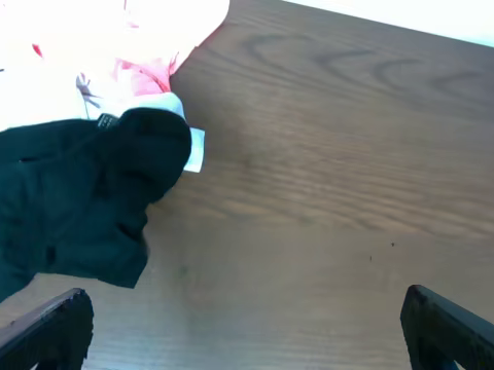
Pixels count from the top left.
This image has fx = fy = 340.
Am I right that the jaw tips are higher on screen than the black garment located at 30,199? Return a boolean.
false

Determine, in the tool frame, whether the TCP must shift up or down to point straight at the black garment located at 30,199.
down

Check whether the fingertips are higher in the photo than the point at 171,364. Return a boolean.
true

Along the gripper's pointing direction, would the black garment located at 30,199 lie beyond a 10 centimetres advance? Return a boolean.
true

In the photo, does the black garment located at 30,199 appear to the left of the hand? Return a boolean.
true

